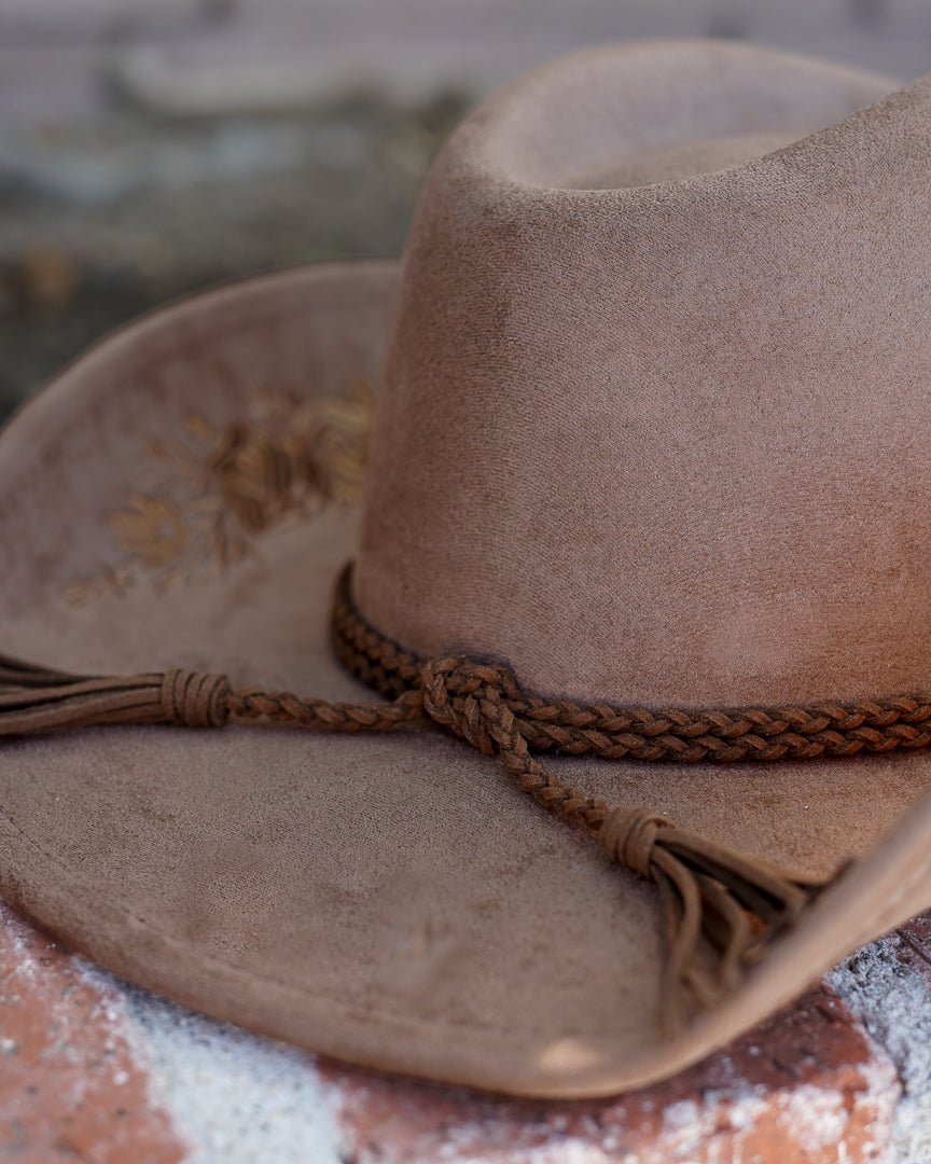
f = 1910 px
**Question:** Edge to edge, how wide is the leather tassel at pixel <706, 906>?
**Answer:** 2.3 cm

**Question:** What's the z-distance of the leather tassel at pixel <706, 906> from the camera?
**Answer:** 35.7 cm

